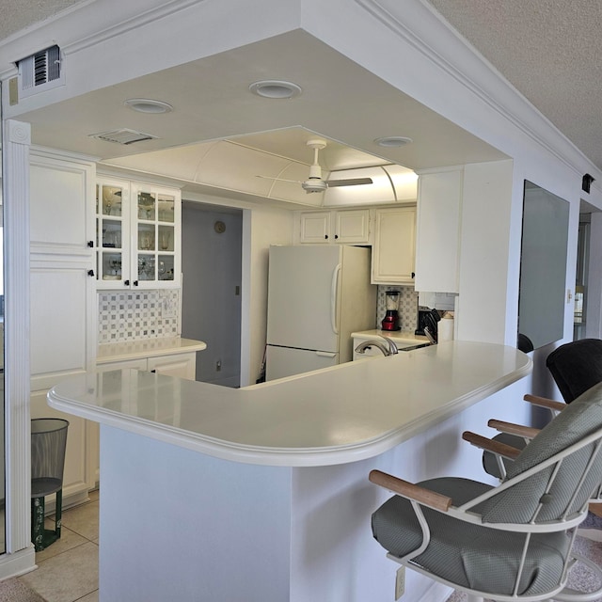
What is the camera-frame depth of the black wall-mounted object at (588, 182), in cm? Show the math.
Edges: (590, 174), (583, 191)
Real size across the view: about 14.8 cm
Apparent size = sqrt((590 - 583)^2 + (191 - 174)^2) = 18 px
Focal length: about 540 px
Distance from the camera = focal length * real size / apparent size = 540 * 14.8 / 18 = 444.0 cm
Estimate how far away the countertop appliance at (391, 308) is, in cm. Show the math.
Edges: (390, 289), (390, 331)
Real size across the view: about 40.1 cm
Apparent size = 331 - 289 = 42 px
Distance from the camera = focal length * real size / apparent size = 540 * 40.1 / 42 = 515.6 cm
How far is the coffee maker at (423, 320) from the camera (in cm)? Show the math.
Edges: (424, 306), (421, 335)
Real size across the view: about 27.3 cm
Apparent size = sqrt((424 - 421)^2 + (335 - 306)^2) = 29 px
Distance from the camera = focal length * real size / apparent size = 540 * 27.3 / 29 = 508.3 cm
